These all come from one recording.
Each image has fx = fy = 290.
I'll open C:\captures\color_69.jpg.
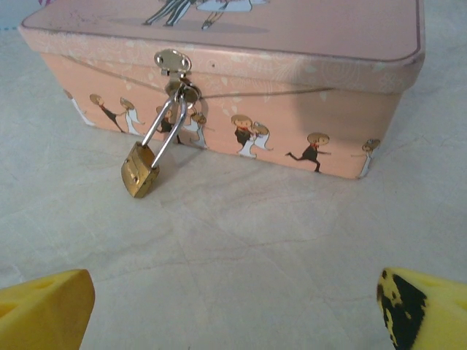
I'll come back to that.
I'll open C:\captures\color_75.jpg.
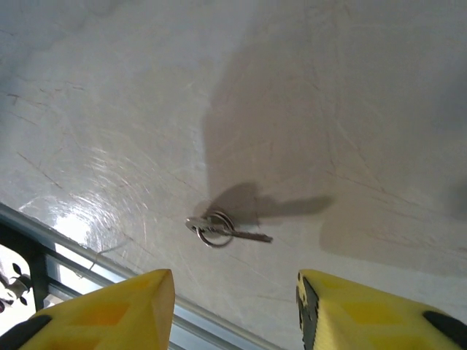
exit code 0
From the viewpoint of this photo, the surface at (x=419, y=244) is 9.0 cm away.
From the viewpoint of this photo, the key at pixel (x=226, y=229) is 11.2 cm away.
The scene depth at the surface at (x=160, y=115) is 9.6 cm.
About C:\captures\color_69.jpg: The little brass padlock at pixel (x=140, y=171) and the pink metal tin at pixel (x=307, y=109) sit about 11.0 cm from each other.
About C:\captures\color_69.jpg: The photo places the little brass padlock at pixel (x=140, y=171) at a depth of 18.6 cm.
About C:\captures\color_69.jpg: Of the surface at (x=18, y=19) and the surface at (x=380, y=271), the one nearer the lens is the surface at (x=380, y=271).
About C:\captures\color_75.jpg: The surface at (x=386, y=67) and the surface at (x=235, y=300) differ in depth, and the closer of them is the surface at (x=386, y=67).
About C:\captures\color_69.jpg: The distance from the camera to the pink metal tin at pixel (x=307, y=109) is 15.5 cm.
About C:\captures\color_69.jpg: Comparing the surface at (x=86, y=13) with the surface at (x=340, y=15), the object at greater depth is the surface at (x=86, y=13).
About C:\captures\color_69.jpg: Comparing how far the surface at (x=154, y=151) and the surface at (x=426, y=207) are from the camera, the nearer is the surface at (x=426, y=207).
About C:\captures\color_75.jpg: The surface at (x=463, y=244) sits 8.5 cm from the camera.
